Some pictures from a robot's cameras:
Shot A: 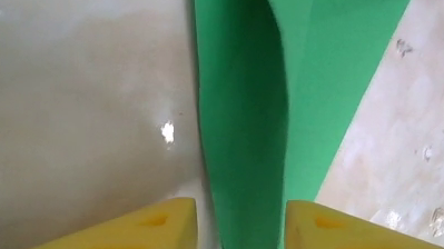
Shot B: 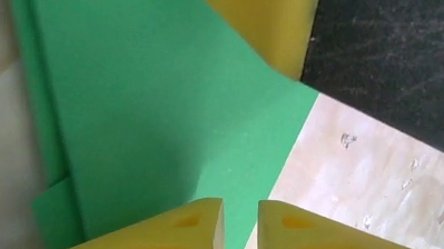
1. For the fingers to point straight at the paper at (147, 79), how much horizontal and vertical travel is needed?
1.9 centimeters to the left and 2.9 centimeters up
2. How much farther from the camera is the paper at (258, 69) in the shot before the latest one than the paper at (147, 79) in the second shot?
2.0 centimeters
